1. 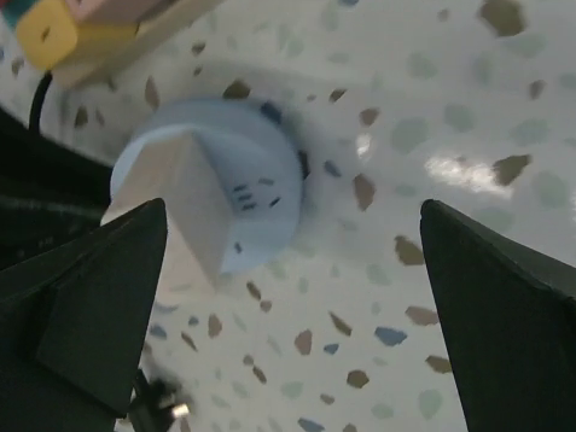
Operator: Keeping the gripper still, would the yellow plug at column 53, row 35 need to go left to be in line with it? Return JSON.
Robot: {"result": false}
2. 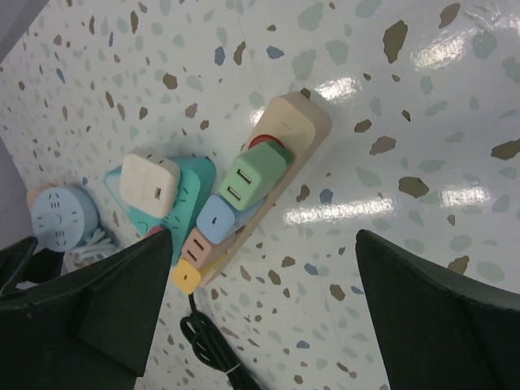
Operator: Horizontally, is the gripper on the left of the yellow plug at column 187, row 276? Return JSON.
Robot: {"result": false}
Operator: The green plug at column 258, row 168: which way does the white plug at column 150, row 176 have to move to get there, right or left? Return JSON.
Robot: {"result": "right"}
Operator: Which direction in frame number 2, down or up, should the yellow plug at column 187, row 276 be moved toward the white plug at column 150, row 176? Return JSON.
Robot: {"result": "up"}
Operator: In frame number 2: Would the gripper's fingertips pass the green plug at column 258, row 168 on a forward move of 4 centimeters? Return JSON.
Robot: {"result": false}
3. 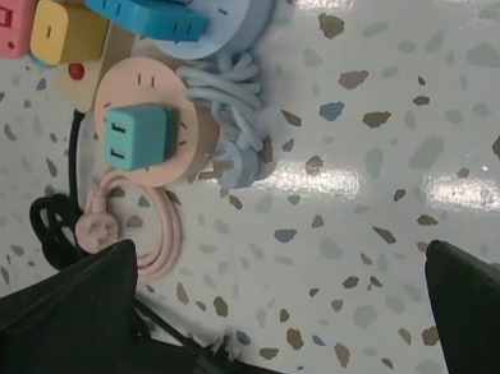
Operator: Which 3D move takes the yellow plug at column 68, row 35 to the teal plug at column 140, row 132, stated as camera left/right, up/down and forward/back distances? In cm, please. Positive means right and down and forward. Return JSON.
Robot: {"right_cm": 5.3, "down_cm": 6.8, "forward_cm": -1.1}
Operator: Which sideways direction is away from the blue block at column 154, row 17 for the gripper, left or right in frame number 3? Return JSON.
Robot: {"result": "right"}
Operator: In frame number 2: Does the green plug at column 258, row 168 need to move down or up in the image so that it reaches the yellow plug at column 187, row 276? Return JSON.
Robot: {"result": "down"}
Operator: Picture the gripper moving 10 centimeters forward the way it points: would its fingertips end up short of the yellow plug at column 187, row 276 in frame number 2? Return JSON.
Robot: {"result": false}
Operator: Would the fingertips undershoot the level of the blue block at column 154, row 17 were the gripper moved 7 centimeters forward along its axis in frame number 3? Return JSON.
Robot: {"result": true}
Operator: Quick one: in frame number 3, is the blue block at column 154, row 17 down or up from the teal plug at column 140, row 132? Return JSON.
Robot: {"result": "up"}
